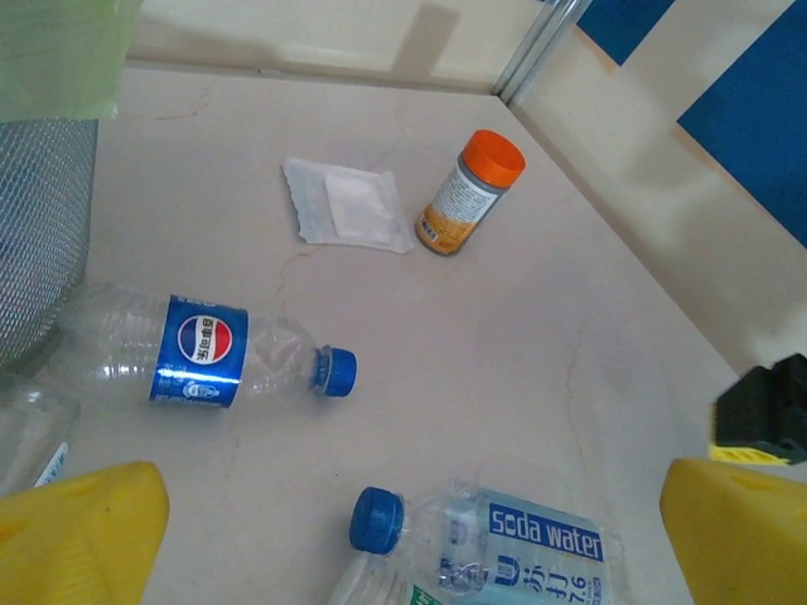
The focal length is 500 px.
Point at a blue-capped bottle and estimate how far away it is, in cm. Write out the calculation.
Position in the image: (141, 345)
Endpoints: (63, 333), (351, 388)
Size in the image = sqrt((351 - 63)^2 + (388 - 333)^2) = 293 px
Physical size: about 15.2 cm
Distance from the camera = focal length * physical size / size in the image = 500 * 15.2 / 293 = 25.9 cm
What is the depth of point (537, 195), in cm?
61.8
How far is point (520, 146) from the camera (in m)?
0.678
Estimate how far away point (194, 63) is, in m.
0.500
